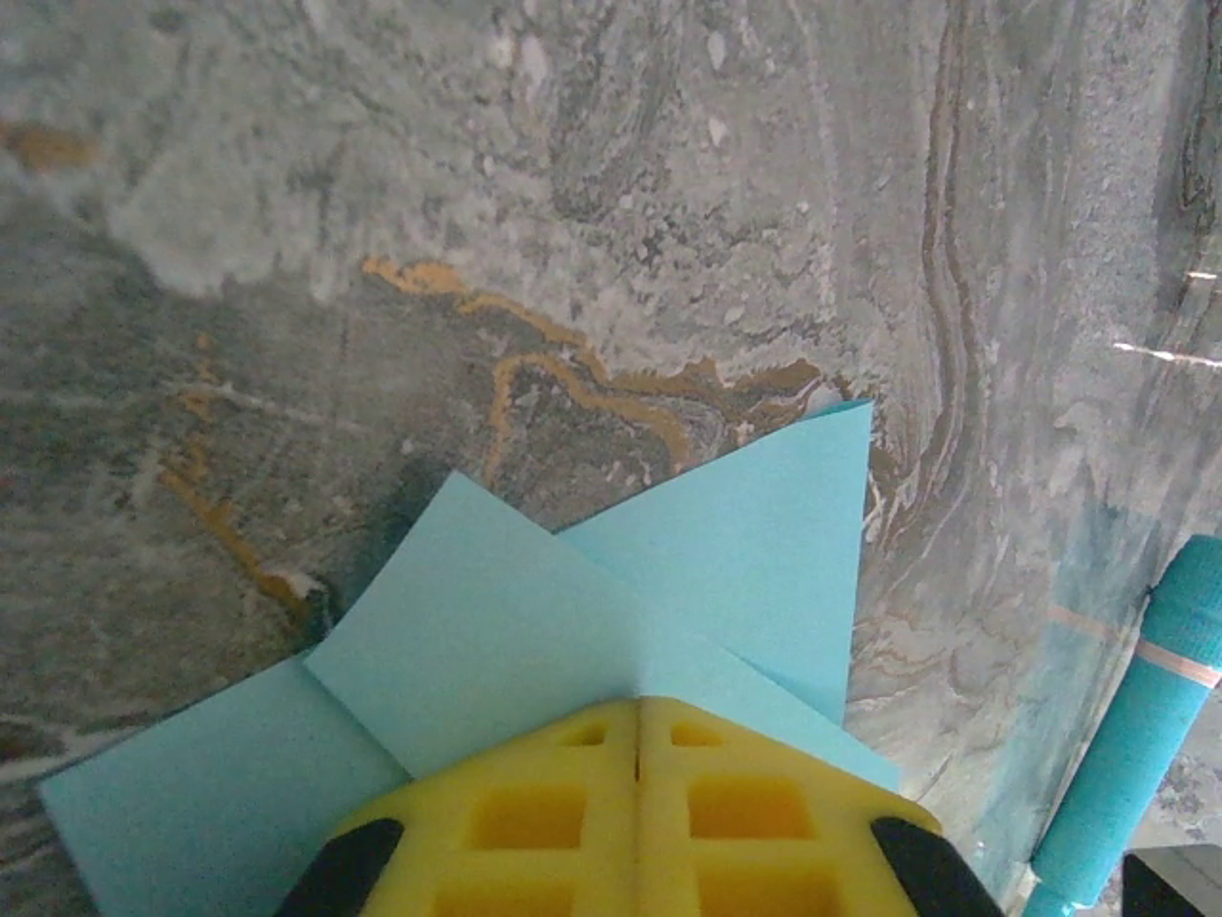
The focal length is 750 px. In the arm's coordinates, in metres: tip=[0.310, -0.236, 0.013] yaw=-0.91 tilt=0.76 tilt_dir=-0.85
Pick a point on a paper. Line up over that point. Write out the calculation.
Paper: pixel (201, 816)
Where the gripper would land: (624, 736)
Offset right in the picture ~ -0.045 m
Offset up in the picture ~ 0.022 m (as if seen from straight overhead; perspective puts the point's pixel below the landing spot)
Picture right, in the arm's axes = (cos(yaw), sin(yaw)) = (cos(-0.91), sin(-0.91)) = (0.614, -0.790)
Picture up, in the arm's axes = (-sin(yaw), cos(yaw)) = (0.790, 0.614)
Move = offset right * picture right + offset up * picture up = -0.045 * (0.614, -0.790) + 0.022 * (0.790, 0.614) = (-0.010, 0.049) m
New position = tip + move = (0.310, -0.236) + (-0.010, 0.049) = (0.300, -0.187) m
Distance to move = sqrt((-0.010)**2 + 0.049**2) = 0.050 m
Already lined up (within 0.02 m)? 0.050 >= 0.02, so no
